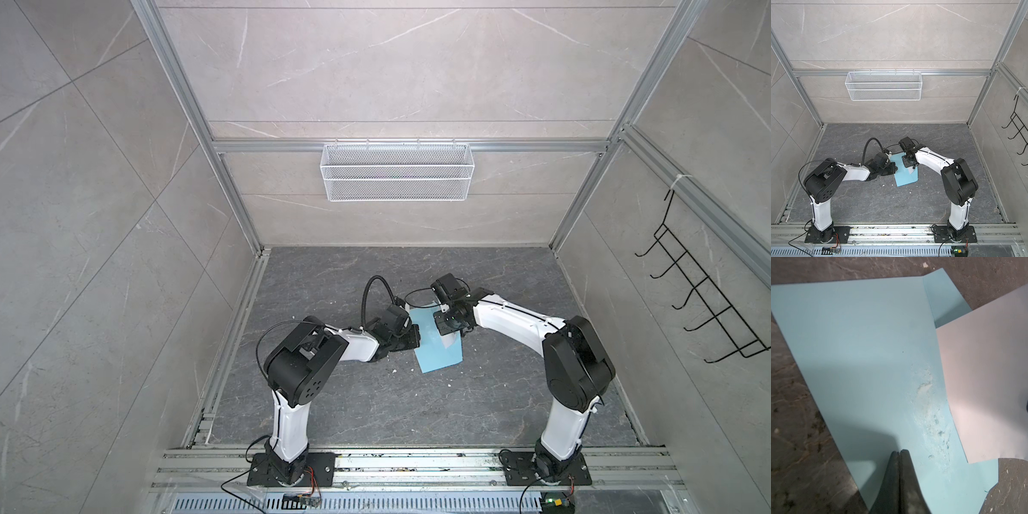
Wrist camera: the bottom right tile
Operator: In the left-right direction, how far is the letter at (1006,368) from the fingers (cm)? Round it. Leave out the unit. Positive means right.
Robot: +8
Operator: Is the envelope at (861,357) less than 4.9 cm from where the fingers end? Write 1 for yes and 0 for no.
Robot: 0
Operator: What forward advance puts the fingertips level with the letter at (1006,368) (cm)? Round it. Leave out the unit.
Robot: 3
